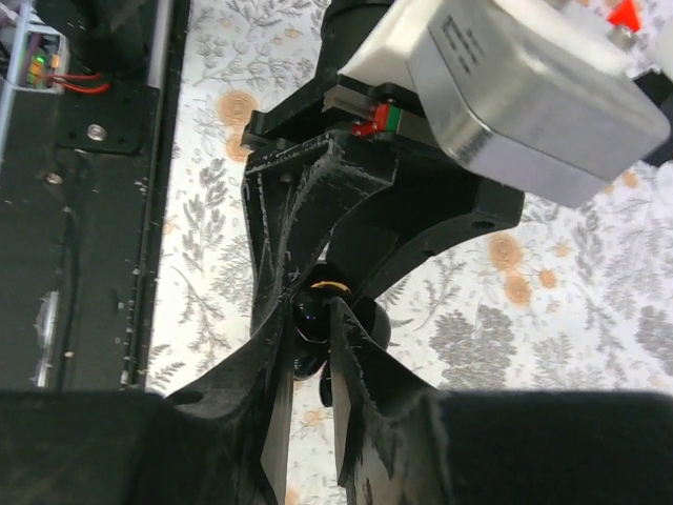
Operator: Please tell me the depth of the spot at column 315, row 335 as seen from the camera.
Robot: 18.4 centimetres
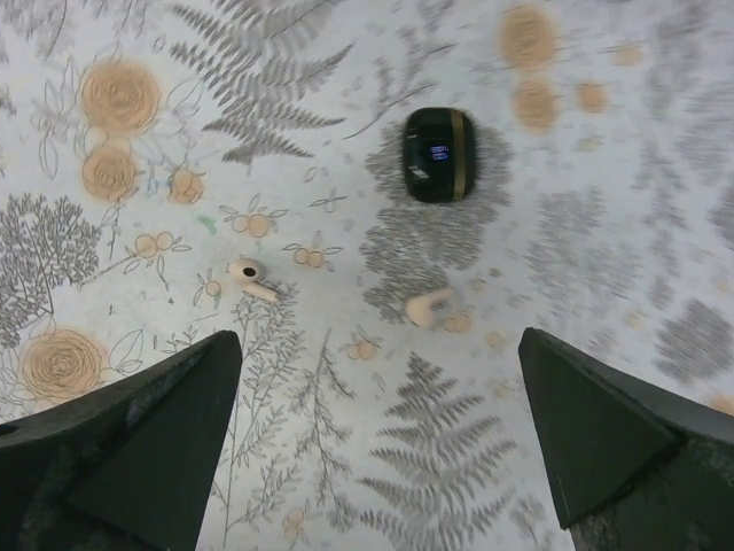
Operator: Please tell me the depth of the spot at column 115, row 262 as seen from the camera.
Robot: 27.1 centimetres
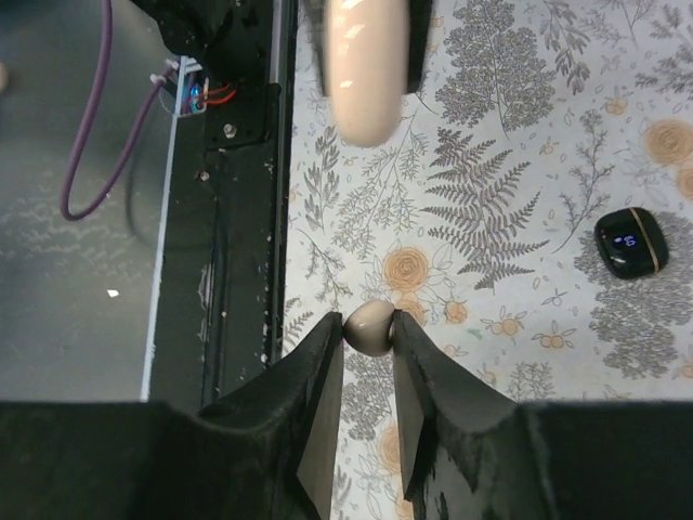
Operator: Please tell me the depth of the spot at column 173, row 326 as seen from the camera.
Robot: 46.2 centimetres
